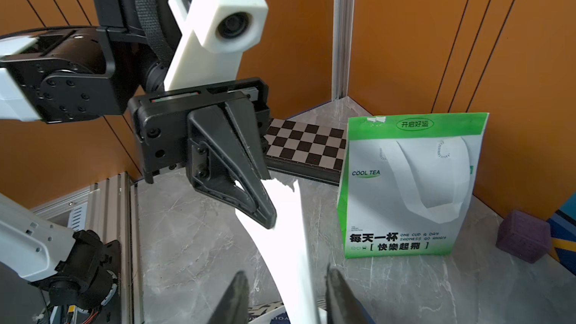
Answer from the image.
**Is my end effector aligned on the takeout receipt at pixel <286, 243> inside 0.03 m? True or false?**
True

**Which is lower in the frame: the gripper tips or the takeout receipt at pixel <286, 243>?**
The gripper tips

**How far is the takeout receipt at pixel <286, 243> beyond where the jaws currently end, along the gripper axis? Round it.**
3 cm

